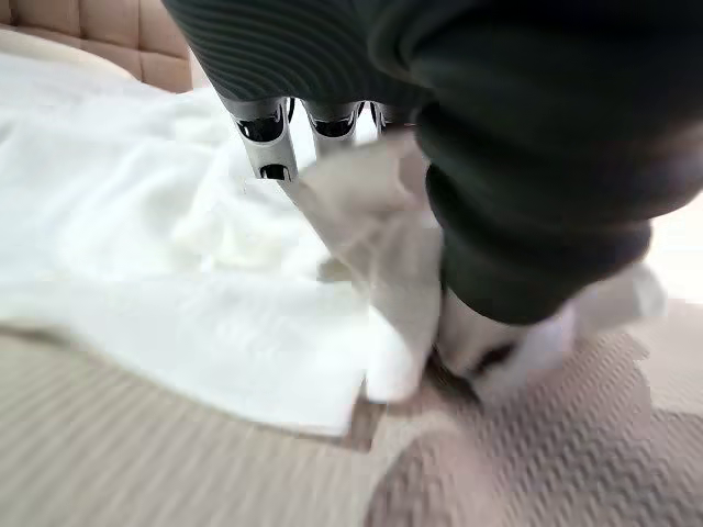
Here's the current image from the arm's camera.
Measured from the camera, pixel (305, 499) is 8.7cm away.
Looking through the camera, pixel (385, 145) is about 8.1cm away.
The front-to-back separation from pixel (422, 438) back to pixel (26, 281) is 3.0cm.
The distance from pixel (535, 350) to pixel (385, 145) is 7.1cm.
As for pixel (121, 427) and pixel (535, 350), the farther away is pixel (535, 350).
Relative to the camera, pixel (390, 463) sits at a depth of 7.4cm.
